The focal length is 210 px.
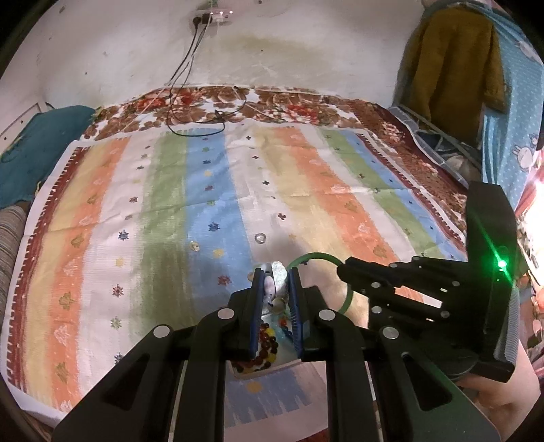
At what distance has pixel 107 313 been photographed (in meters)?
0.228

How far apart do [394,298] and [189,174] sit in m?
0.497

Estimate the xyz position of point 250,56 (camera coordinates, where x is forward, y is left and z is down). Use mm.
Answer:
(732, 116, -778)

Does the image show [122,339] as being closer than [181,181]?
Yes

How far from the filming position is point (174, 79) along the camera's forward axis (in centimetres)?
70.4

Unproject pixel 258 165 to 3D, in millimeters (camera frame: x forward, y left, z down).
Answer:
(546, 47, -158)

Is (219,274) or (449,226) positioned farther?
(449,226)

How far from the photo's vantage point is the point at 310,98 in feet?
3.037

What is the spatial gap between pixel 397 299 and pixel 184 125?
2.611 ft

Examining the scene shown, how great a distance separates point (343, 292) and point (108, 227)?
47.7 centimetres

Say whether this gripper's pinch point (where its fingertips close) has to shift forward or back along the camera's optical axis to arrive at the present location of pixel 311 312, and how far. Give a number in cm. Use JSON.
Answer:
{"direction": "back", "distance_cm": 5.1}

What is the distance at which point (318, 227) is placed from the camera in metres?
0.434

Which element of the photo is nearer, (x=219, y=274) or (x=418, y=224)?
(x=219, y=274)

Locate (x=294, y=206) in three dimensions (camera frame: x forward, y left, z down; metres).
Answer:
(0.462, -0.043, -0.039)

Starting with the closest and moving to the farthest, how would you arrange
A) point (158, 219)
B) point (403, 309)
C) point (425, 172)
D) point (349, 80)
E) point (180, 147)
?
1. point (403, 309)
2. point (158, 219)
3. point (180, 147)
4. point (425, 172)
5. point (349, 80)

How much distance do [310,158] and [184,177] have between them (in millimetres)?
381

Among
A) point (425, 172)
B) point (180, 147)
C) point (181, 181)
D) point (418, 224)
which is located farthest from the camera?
point (425, 172)

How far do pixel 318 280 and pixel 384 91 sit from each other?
1.308 meters

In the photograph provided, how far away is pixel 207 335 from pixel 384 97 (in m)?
1.501

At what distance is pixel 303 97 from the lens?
0.905m

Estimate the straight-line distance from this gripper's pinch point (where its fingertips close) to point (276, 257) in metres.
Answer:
0.241

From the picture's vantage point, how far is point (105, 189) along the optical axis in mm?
397

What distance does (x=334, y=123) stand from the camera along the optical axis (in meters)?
0.862

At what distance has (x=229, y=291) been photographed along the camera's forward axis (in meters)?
0.314

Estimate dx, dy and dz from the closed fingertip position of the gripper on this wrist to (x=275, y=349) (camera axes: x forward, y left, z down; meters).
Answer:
(0.131, 0.000, 0.144)

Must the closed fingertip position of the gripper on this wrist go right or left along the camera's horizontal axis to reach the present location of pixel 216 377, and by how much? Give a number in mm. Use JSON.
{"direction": "left", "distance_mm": 17}

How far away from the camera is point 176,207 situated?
16.03 inches
